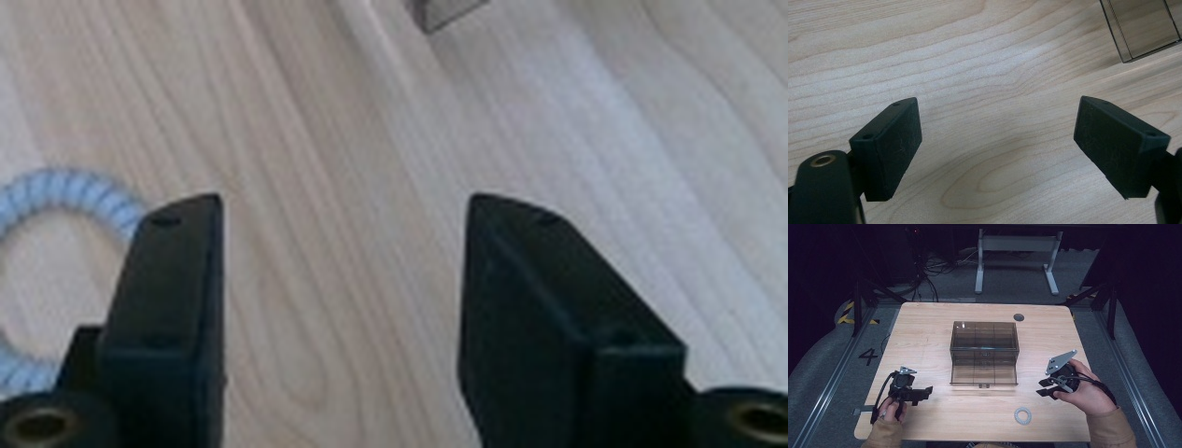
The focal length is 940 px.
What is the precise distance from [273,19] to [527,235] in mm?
142

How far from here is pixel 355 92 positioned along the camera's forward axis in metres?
0.221

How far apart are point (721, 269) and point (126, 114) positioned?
14.1 cm

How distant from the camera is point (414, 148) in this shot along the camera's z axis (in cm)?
22.0

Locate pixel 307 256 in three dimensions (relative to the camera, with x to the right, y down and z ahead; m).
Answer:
(-0.020, 0.007, 0.213)

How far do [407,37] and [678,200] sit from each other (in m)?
0.073

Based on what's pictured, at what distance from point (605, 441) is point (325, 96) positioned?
0.504 ft

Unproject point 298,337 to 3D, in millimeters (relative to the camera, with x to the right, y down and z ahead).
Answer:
(-22, 25, 209)

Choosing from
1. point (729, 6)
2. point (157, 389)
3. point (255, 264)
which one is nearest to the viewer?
point (157, 389)

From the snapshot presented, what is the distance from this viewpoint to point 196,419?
0.243 ft

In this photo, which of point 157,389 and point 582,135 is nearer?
point 157,389

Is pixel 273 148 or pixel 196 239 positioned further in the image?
pixel 273 148

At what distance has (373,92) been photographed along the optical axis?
0.727 ft

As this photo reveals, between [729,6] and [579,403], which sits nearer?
[579,403]

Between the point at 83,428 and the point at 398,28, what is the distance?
0.172 meters

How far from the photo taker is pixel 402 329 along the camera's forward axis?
0.212 metres

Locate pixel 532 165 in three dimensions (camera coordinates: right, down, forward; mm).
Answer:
(31, -14, 223)

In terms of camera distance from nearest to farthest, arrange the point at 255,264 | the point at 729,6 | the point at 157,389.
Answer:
1. the point at 157,389
2. the point at 255,264
3. the point at 729,6

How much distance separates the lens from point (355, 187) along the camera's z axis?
0.711 ft

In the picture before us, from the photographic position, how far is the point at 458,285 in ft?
0.706

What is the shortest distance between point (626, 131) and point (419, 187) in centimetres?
5.0

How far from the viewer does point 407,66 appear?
22.4cm

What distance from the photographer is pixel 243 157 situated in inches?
8.46
